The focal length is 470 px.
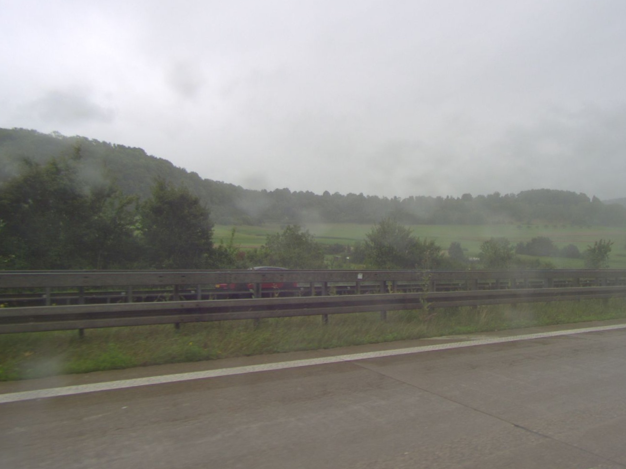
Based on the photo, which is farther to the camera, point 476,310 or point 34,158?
point 34,158

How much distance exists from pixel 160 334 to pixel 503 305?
7.35 meters

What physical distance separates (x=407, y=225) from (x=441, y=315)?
32650mm

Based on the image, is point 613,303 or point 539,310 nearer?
point 539,310

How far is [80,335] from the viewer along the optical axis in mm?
6571

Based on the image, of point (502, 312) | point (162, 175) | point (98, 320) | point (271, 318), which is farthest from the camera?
point (162, 175)

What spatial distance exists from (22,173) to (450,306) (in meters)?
26.2

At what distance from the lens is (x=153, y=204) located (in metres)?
30.4

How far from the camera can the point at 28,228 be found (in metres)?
27.4

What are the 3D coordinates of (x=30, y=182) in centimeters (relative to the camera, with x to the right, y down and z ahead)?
(-1628, -286, 2721)

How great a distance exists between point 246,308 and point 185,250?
25.9m

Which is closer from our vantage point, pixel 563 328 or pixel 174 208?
pixel 563 328

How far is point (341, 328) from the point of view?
7.91 m

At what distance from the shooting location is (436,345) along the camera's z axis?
7.59 m

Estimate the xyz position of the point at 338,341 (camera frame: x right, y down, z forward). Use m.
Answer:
(0.42, 1.68, 7.60)

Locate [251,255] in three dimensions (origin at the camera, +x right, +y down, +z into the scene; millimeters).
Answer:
(-4572, 1482, 35012)

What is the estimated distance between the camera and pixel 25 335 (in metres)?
6.06

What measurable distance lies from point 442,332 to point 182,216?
25.1 meters

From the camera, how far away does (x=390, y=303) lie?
8.82m

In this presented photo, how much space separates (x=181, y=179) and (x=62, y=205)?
7.46 meters

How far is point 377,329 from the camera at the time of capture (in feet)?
27.2

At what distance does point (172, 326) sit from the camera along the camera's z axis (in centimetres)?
708

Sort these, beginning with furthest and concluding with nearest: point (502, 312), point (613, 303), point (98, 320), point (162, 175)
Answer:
point (162, 175)
point (613, 303)
point (502, 312)
point (98, 320)
